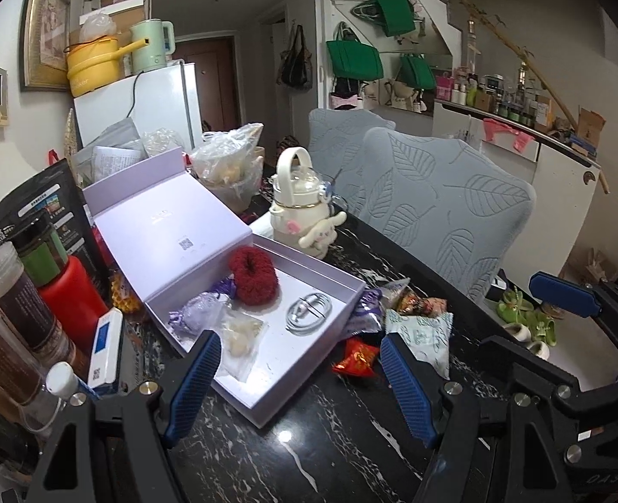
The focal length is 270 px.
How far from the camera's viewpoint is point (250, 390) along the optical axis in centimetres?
27.2

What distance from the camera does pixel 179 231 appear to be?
0.398 metres

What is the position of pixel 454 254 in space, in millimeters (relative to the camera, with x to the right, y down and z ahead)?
(302, 4, 490)

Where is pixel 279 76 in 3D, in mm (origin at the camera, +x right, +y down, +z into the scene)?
(-258, -1675, 2107)

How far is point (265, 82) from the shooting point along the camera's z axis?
2716mm

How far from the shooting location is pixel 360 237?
0.537 m

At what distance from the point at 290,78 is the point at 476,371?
2.364m

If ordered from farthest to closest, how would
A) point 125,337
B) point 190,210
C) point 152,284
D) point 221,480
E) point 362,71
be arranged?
point 362,71
point 190,210
point 152,284
point 125,337
point 221,480

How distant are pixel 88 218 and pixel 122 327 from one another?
10.16 inches

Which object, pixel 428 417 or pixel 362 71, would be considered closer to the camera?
pixel 428 417

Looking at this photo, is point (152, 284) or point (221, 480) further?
point (152, 284)

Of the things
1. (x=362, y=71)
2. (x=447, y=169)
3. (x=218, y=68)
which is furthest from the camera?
(x=218, y=68)

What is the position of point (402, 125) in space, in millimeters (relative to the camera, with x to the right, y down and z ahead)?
(851, -1141, 2102)

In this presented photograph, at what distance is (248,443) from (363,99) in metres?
2.242

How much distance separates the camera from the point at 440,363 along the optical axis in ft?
0.846

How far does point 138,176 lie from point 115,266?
0.174 metres

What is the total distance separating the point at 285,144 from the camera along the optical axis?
2.515 metres

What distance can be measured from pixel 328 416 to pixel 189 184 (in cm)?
46.6

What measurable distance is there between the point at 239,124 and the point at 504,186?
391.1 centimetres

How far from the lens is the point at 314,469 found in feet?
0.655

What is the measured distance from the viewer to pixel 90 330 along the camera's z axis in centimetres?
24.7

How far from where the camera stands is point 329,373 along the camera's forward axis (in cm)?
29.7

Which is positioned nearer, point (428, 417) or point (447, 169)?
point (428, 417)
